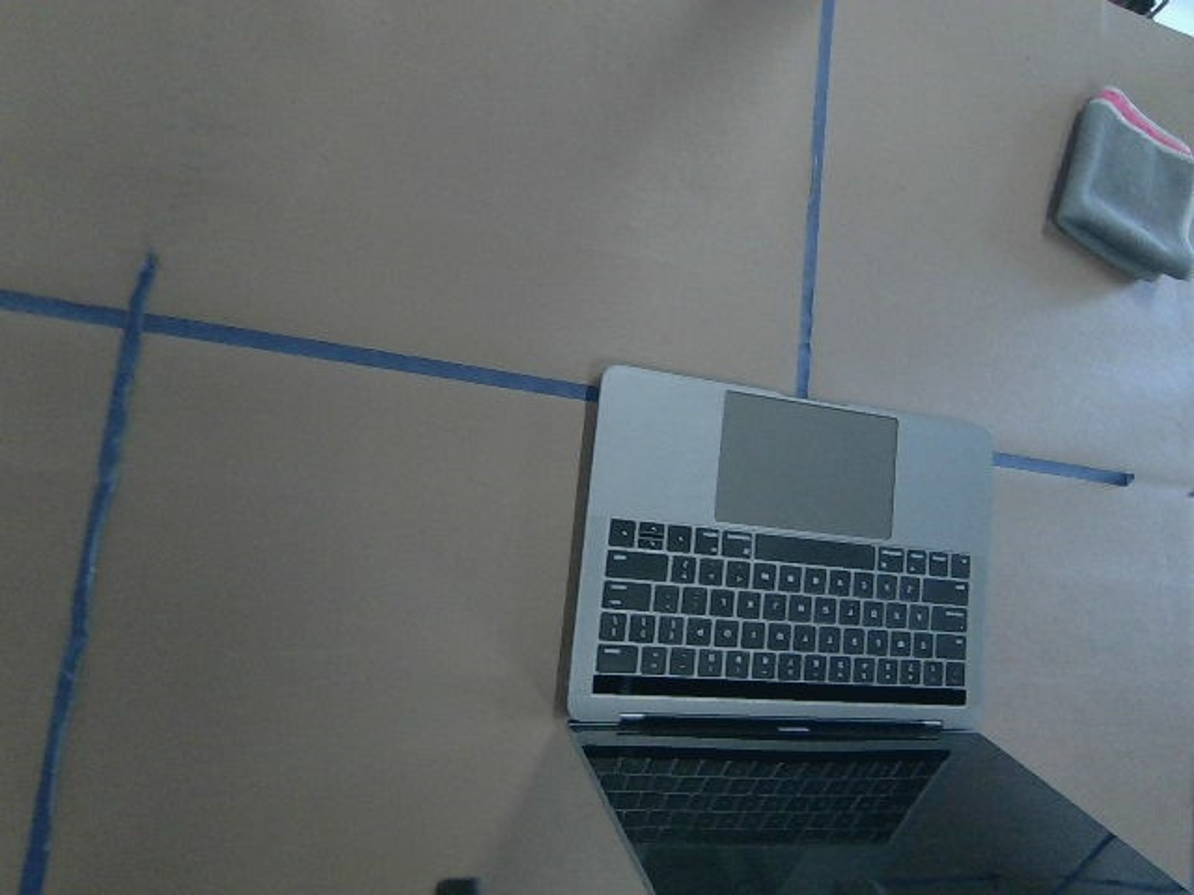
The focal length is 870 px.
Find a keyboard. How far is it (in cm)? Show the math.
Position in the image: (711, 610)
Opposite edges: (778, 699), (789, 535)
Span in the image = sqrt((789 - 778)^2 + (699 - 535)^2) = 164 px
True span: about 10.4 cm
Depth = focal length * true span / span in the image = 870 * 10.4 / 164 = 55.2 cm
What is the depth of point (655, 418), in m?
0.535
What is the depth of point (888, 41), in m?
0.636
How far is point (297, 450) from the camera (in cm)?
46.8
